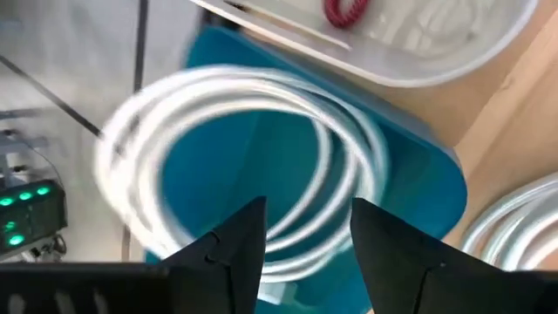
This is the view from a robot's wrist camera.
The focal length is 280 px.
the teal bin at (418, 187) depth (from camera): 15.0 centimetres
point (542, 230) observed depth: 13.2 centimetres
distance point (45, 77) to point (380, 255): 282.8 centimetres
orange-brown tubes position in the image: Not found
